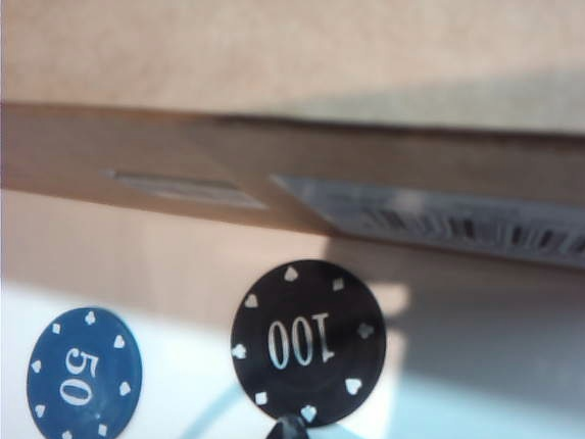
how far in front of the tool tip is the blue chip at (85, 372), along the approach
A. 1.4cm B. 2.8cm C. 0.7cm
B.
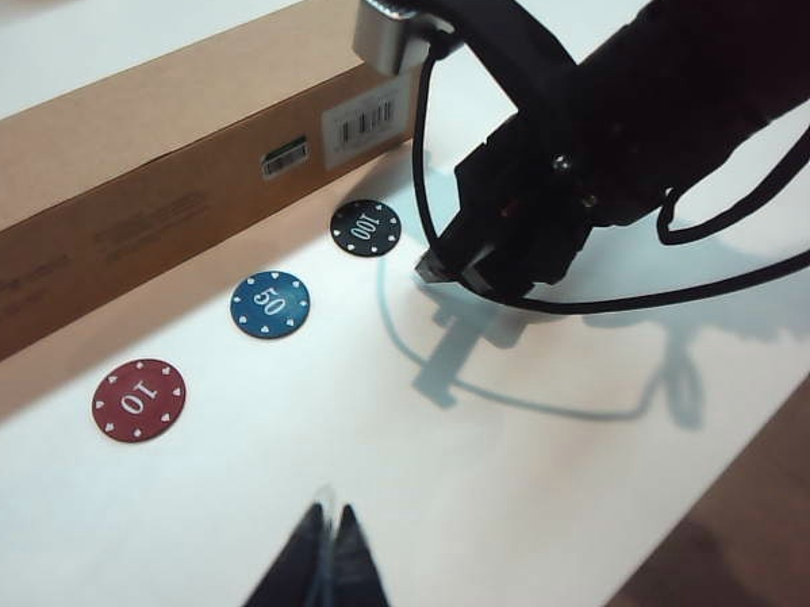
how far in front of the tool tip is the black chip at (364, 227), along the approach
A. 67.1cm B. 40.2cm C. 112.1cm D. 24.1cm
D.
